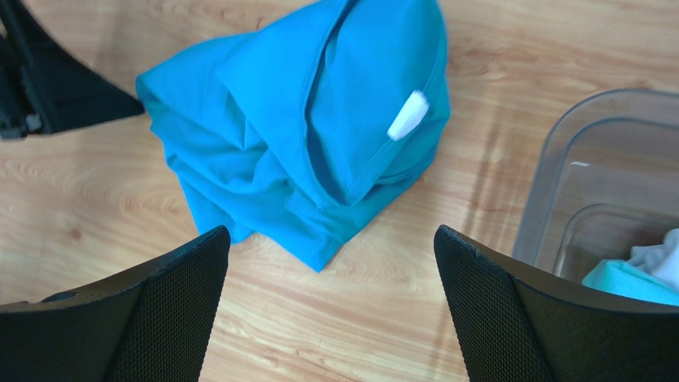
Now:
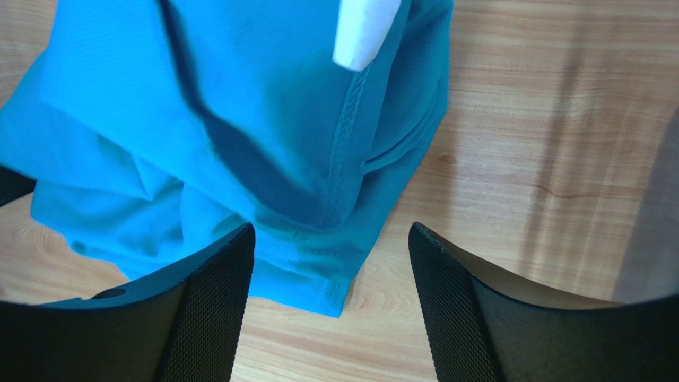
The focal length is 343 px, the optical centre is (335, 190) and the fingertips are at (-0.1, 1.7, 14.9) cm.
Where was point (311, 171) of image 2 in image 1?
[348, 173]
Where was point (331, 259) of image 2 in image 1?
[337, 224]
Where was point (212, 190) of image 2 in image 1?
[285, 162]
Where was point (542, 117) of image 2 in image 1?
[476, 159]
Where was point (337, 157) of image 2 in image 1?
[365, 171]
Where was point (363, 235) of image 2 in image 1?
[360, 217]
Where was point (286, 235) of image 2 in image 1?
[316, 202]
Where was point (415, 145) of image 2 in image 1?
[408, 177]
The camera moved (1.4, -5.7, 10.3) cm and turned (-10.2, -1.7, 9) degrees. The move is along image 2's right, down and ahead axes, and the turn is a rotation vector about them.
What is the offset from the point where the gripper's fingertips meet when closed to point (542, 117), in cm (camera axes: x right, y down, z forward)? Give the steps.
Same point in image 1: (476, 159)
Lens distortion: small
Corrected for the turn = (476, 159) rotated by (10.2, 1.7, -9) degrees = (482, 71)
Disparity in x = 482 - 542 = -60 px
Pixels from centre = 482 - 335 = 147 px
Depth = (focal length * move right - pixels from centre * move ahead) / disparity = (343 * 1.4 - 147 * 10.3) / (-60) = (480.2 - 1514.1) / (-60) = -1033.9 / (-60) = 17.2 cm
Right of the camera = (x - centre x) * depth / focal length = (542 - 335) * 17.2 / 343 = 10.4 cm
Down from the camera = (y - centre y) * depth / focal length = (117 - 190) * 17.2 / 343 = -3.7 cm
Offset = (right, down, depth) - fingertips = (10.4, -3.7, 17.2) - (-0.1, 1.7, 14.9) = (10.5, -5.4, 2.3) cm
Is that point where the fingertips would close? no
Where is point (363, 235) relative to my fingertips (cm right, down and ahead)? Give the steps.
Same point in image 1: (360, 217)
Lens distortion: small
Corrected for the turn = (360, 217) rotated by (10.2, 1.7, -9) degrees = (369, 151)
Disparity in y = 151 - 235 = -84 px
Pixels from centre = 151 - 190 = -39 px
Depth = (focal length * move down - pixels from centre * move ahead) / disparity = (343 * (-5.7) - (-39) * 10.3) / (-84) = (-1955.1 - (-401.7)) / (-84) = -1553.4 / (-84) = 18.5 cm
Right of the camera = (x - centre x) * depth / focal length = (363 - 335) * 18.5 / 343 = 1.5 cm
Down from the camera = (y - centre y) * depth / focal length = (235 - 190) * 18.5 / 343 = 2.4 cm
Offset = (right, down, depth) - fingertips = (1.5, 2.4, 18.5) - (-0.1, 1.7, 14.9) = (1.6, 0.7, 3.6) cm
Is that point where the fingertips would close? no
